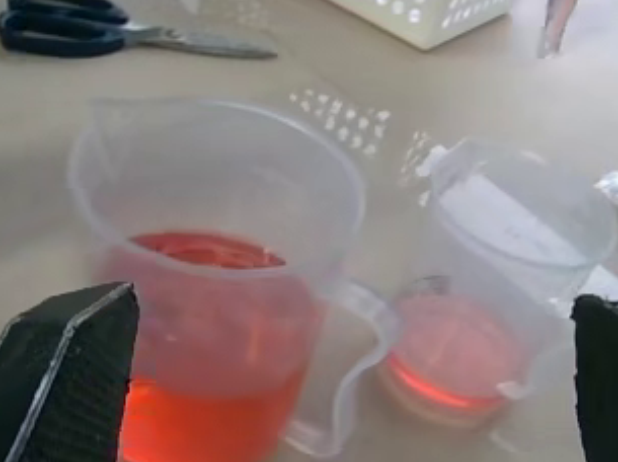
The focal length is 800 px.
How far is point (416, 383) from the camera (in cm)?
33.0
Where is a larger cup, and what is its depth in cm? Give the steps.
Pixel: (248, 205)
Edges: (204, 102), (270, 451)
Size in pixels = √((270 - 204)² + (451 - 102)²) = 355 px
Actual size ≈ 12.6 cm
Distance from the camera = focal length × actual size / size in pixels = 800 × 12.6 / 355 = 28.4 cm
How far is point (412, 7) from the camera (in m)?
0.537
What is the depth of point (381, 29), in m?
0.564
